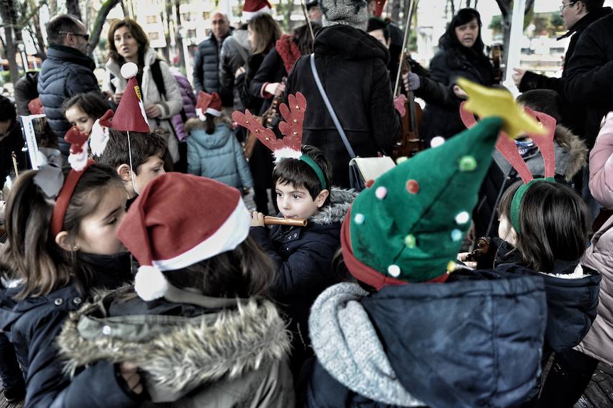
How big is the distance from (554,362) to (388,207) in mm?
1465

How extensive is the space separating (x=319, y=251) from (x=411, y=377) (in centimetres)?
87

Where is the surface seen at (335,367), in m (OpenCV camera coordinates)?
(0.06, 0.35, 0.95)

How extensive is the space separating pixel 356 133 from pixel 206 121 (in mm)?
1381

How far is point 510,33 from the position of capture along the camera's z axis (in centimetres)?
598

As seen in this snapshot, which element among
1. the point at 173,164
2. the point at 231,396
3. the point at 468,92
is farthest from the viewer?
the point at 173,164

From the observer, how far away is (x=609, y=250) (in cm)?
176

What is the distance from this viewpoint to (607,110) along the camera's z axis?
8.89 ft

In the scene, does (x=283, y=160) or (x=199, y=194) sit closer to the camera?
(x=199, y=194)

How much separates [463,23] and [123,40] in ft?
8.60

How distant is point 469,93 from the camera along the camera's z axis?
70cm

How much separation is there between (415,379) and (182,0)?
13236 millimetres

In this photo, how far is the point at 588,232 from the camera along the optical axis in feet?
4.92

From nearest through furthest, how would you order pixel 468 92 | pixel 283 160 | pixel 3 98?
pixel 468 92, pixel 283 160, pixel 3 98

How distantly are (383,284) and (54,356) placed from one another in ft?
2.81

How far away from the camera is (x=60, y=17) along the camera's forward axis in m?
2.91

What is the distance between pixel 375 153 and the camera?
2723mm

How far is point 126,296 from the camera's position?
1153 mm

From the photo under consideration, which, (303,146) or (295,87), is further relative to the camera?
(295,87)

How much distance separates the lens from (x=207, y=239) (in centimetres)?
104

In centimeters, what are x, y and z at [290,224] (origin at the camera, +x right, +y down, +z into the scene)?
(-7, 9, 185)

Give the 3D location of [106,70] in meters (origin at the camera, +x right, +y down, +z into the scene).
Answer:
(-1.51, -1.01, 3.37)

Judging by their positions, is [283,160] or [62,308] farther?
[283,160]
